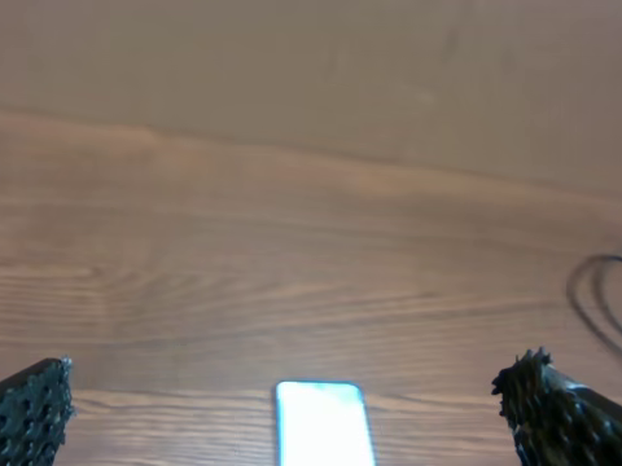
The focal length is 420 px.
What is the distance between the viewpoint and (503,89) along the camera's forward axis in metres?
0.623

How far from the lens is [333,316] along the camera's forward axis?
435 mm

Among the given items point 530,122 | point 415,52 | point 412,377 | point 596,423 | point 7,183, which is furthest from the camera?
point 530,122

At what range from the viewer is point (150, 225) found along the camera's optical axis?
0.453 meters

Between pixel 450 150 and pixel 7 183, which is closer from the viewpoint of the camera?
pixel 7 183

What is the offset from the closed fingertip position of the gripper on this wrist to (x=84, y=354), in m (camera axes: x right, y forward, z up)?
(-0.181, 0.242, -0.068)

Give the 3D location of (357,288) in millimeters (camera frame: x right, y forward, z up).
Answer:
(50, 471, -61)

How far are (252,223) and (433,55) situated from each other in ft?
1.084

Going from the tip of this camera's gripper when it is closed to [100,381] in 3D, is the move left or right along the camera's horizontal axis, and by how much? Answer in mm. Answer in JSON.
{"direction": "left", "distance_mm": 162}

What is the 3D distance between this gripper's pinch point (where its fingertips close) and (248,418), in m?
0.275

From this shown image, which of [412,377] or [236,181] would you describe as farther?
[236,181]

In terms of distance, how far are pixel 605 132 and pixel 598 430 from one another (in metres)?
0.781

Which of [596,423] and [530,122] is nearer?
[596,423]

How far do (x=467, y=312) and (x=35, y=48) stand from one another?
59.8cm

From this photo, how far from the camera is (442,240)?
569mm

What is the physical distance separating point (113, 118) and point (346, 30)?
330 mm

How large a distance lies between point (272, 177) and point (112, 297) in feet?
0.876

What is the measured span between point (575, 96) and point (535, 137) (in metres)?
0.075

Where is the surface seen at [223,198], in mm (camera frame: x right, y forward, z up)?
(-109, 513, 42)

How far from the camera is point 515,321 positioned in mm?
501

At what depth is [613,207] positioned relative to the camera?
0.755 meters

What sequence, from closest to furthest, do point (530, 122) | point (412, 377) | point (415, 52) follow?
point (412, 377), point (415, 52), point (530, 122)

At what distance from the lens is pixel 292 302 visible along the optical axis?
17.05 inches

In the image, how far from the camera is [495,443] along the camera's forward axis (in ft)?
1.272

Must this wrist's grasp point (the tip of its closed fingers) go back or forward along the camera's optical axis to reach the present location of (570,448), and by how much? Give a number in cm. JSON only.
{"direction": "back", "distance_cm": 1.8}

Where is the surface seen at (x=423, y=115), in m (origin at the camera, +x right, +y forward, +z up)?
(0.163, 0.632, 0.172)

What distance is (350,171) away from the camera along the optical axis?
2.048 ft
